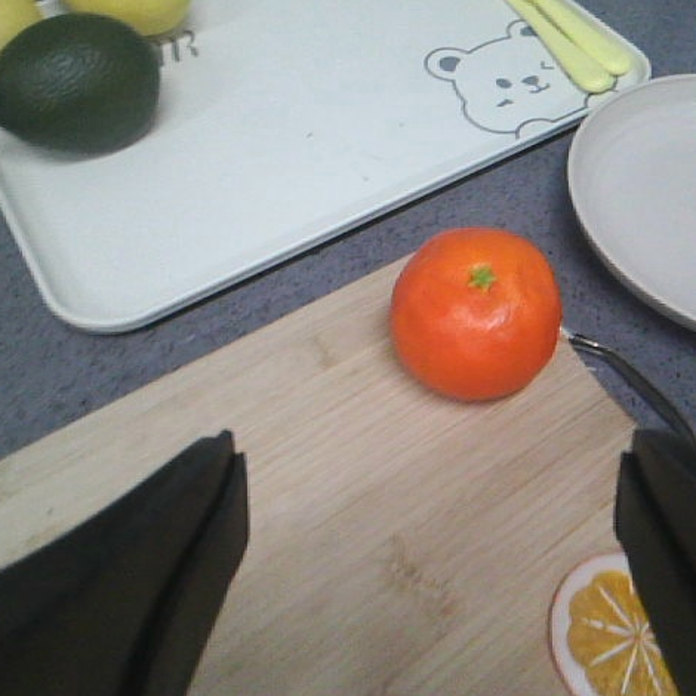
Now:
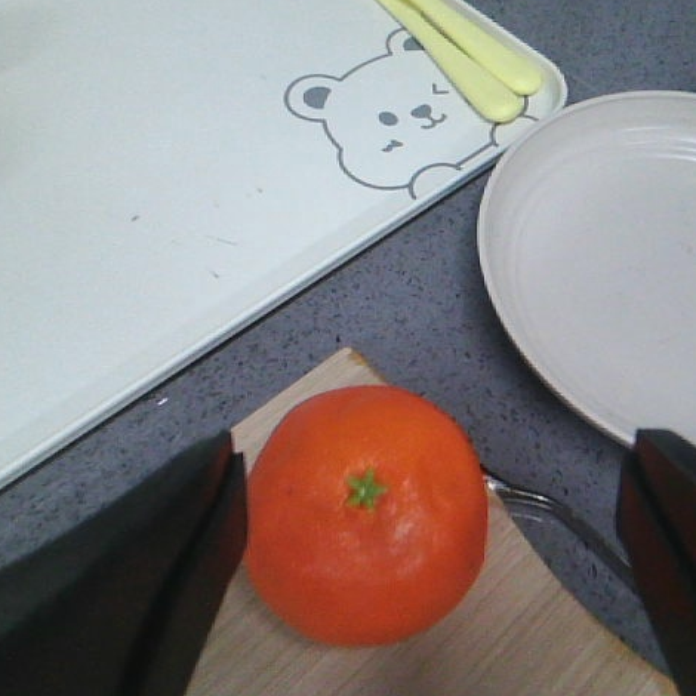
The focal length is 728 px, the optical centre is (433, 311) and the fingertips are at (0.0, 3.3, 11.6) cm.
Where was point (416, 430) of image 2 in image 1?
[518, 249]
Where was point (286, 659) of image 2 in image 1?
[411, 408]
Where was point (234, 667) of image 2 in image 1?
[377, 407]
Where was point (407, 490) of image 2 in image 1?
[510, 281]
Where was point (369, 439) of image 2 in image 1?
[486, 249]
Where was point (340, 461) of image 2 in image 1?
[466, 260]
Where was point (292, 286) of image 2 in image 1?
[421, 188]
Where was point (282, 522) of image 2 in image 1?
[424, 291]
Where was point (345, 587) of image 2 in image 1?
[464, 333]
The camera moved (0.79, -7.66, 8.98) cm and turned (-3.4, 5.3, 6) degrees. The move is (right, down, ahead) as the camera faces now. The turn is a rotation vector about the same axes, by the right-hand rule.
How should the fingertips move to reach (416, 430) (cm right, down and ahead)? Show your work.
Same point in image 1: (518, 249)
Lens distortion: small
Corrected for the turn = (518, 249) rotated by (3.4, -5.3, -6) degrees = (442, 201)
Shift in y = 201 - 430 = -229 px
Pixels from centre = 201 - 311 = -110 px
Depth = (focal length * move down - pixels from centre * move ahead) / shift = (728 * (-7.66) - (-110) * 8.98) / (-229) = (-5576.48 - (-987.8)) / (-229) = -4588.68 / (-229) = 20.0 cm
Right of the camera = (x - centre x) * depth / focal length = (416 - 433) * 20.0 / 728 = -0.5 cm
Down from the camera = (y - centre y) * depth / focal length = (430 - 311) * 20.0 / 728 = 3.3 cm
From the fingertips = (right, down, depth) - fingertips = (-0.5, 3.3, 20.0) - (0.0, 3.3, 11.6) = (-0.5, 0.0, 8.4) cm
Between the fingers? no
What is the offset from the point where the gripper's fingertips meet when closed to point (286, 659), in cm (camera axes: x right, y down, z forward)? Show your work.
Same point in image 1: (411, 408)
Lens distortion: small
Corrected for the turn = (411, 408) rotated by (3.4, -5.3, -6) degrees = (352, 370)
Shift in y = 370 - 659 = -289 px
Pixels from centre = 370 - 311 = 59 px
Depth = (focal length * move down - pixels from centre * move ahead) / shift = (728 * (-7.66) - 59 * 8.98) / (-289) = (-5576.48 - 529.82) / (-289) = -6106.3 / (-289) = 21.1 cm
Right of the camera = (x - centre x) * depth / focal length = (286 - 433) * 21.1 / 728 = -4.3 cm
Down from the camera = (y - centre y) * depth / focal length = (659 - 311) * 21.1 / 728 = 10.1 cm
From the fingertips = (right, down, depth) - fingertips = (-4.3, 10.1, 21.1) - (0.0, 3.3, 11.6) = (-4.3, 6.8, 9.5) cm
Between the fingers? no
